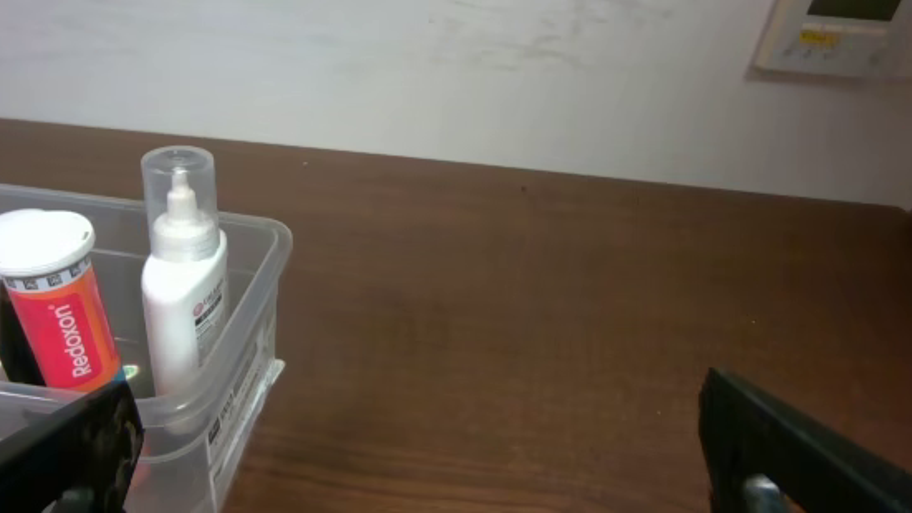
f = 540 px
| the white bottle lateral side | left |
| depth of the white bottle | 23.8 cm |
